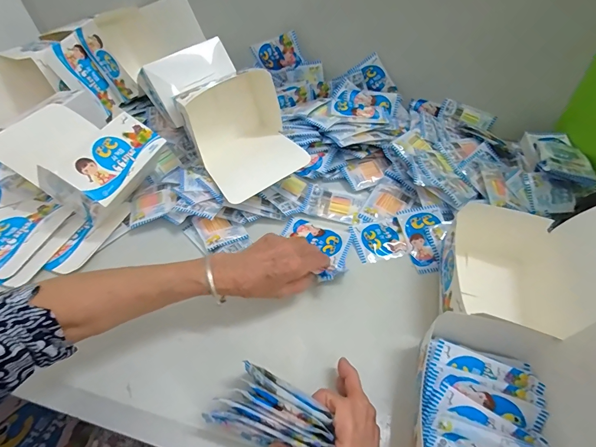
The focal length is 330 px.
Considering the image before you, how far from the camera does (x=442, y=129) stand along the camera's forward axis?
59.4 centimetres

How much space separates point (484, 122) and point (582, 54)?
24.0 cm

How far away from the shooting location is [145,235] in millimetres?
514

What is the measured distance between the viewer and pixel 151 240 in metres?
0.513

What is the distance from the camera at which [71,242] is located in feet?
1.631

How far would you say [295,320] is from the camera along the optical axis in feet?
1.391

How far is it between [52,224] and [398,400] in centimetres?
54.2

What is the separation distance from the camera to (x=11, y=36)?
2.593 feet

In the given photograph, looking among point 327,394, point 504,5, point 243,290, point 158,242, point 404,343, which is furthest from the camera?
point 504,5

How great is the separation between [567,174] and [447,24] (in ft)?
1.232

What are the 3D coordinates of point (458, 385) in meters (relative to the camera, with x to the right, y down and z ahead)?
(0.157, 0.158, 0.325)

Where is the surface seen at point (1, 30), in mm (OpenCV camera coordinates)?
(-677, -441, 764)

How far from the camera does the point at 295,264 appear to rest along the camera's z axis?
0.368 metres

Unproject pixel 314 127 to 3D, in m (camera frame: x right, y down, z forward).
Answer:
(0.029, -0.169, 0.591)

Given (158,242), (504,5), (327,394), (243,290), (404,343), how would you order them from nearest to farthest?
1. (327,394)
2. (243,290)
3. (404,343)
4. (158,242)
5. (504,5)

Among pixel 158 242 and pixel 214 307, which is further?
pixel 158 242

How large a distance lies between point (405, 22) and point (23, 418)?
108.5 centimetres

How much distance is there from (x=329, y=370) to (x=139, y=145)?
402 millimetres

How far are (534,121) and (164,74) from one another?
2.426ft

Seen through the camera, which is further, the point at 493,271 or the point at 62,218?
the point at 62,218

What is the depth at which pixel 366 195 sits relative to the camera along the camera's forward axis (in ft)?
1.814

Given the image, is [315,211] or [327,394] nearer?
[327,394]

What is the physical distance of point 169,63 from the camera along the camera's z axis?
558 millimetres
